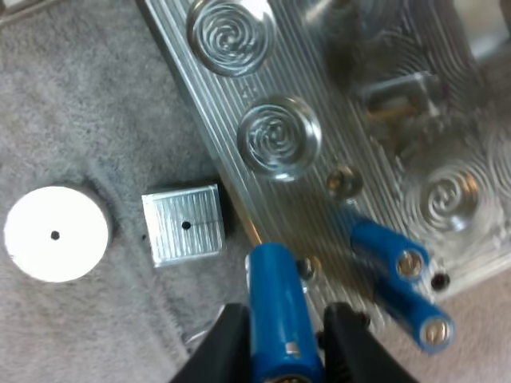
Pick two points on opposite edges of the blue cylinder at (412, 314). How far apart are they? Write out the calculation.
Physical size ≈ 1.7 cm
Opposite edges: (401, 326), (427, 300)
Size in the image = √((427 − 401)² + (326 − 300)²) = 37 px
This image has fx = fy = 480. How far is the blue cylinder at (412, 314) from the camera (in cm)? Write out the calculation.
Distance = focal length × physical size ÷ size in the image = 480 × 1.7 ÷ 37 = 22.1 cm
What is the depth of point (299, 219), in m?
0.237
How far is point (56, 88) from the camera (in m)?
0.266
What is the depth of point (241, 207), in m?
0.233
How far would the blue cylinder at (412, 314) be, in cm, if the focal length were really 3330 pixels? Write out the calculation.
Distance = focal length × physical size ÷ size in the image = 3330 × 1.7 ÷ 37 = 153.0 cm
